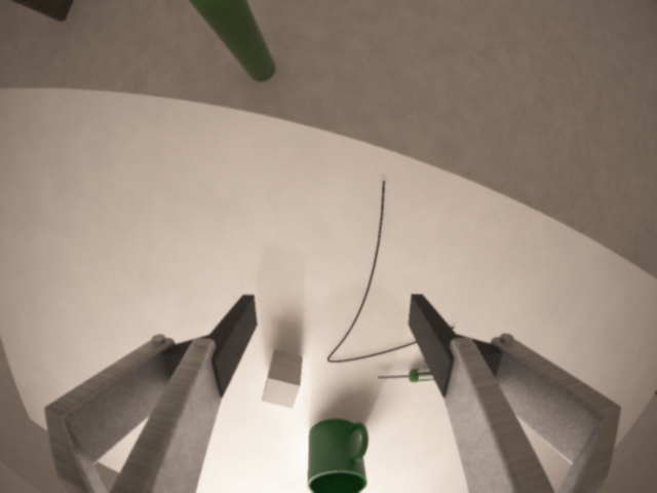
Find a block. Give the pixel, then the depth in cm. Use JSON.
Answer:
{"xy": [282, 379], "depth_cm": 31.2}

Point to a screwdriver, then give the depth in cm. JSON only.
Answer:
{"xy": [414, 376], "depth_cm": 36.1}

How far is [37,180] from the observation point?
29.4cm

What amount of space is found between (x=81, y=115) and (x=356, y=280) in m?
0.42

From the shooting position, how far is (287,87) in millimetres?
853

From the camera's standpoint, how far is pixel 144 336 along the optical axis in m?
0.36

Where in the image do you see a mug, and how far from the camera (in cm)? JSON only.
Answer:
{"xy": [337, 456], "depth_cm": 32.8}

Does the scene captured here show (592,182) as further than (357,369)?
Yes

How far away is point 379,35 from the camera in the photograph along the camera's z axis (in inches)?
31.97

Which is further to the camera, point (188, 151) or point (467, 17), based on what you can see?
point (467, 17)

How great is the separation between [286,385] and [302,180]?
0.23 meters

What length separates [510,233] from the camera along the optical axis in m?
0.34

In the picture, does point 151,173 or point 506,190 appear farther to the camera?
point 506,190

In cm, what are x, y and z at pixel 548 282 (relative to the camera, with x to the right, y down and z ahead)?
(31.7, 5.3, 35.5)

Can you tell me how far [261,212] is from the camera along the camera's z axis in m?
0.32

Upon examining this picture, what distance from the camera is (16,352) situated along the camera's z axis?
37.2cm

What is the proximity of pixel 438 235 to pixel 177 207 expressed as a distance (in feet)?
0.99

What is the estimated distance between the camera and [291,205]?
0.32 meters

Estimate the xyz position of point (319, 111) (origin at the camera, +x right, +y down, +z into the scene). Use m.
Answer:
(-0.027, -0.419, 0.876)

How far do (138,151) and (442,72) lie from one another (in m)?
0.94
